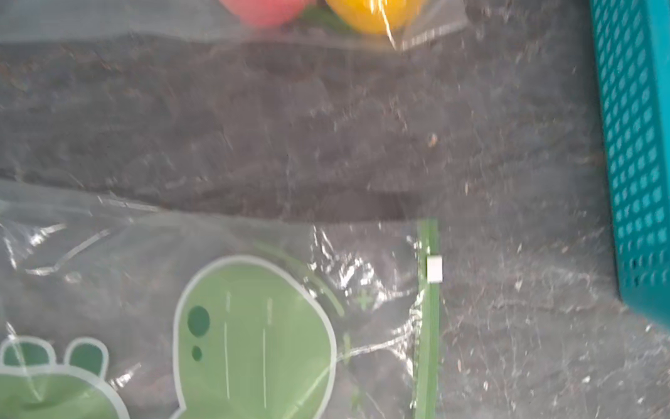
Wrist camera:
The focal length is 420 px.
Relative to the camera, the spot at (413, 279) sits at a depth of 25.2 centimetres.
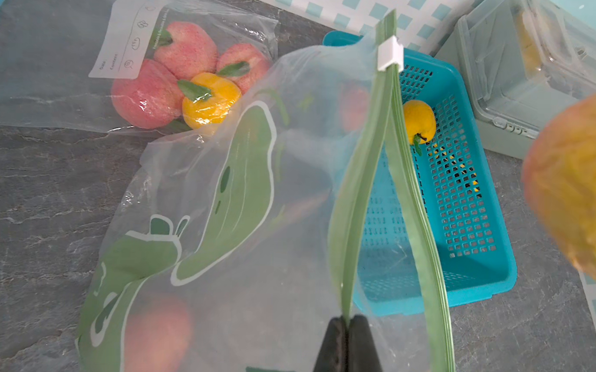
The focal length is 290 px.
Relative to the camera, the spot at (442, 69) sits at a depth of 45.6 centimetres.
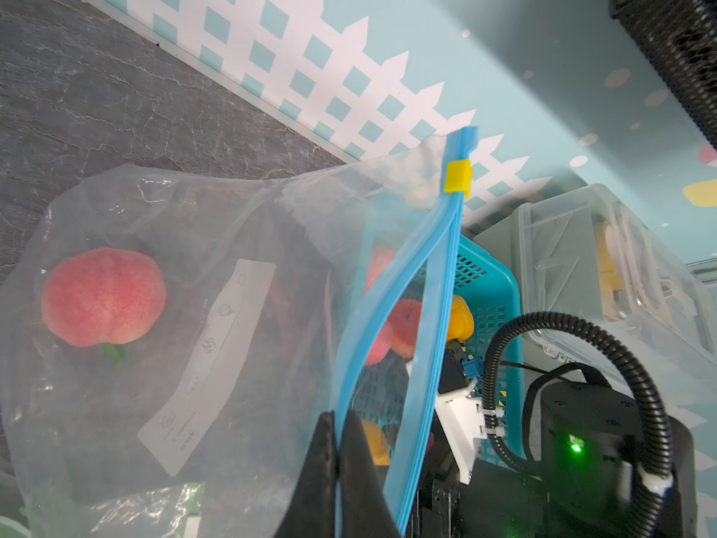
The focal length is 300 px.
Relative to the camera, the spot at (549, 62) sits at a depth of 36.3 centimetres.
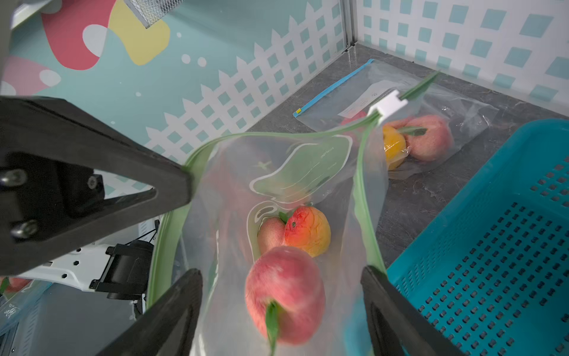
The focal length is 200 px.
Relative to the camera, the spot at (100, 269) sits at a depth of 32.2 centimetres.
